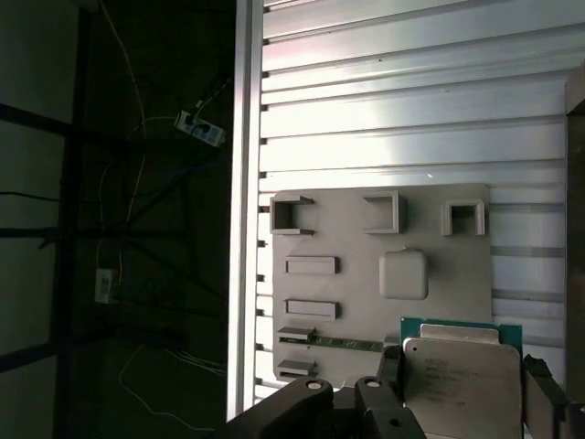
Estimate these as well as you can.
depth of the spot at pixel (x=377, y=129):
33.0 centimeters
the spot at pixel (x=529, y=347)–the spot at pixel (x=388, y=380) distance:
22.9 centimeters
depth at the spot at pixel (x=271, y=230):
32.0 centimeters
estimated depth of the spot at pixel (x=529, y=347):
28.5 centimeters
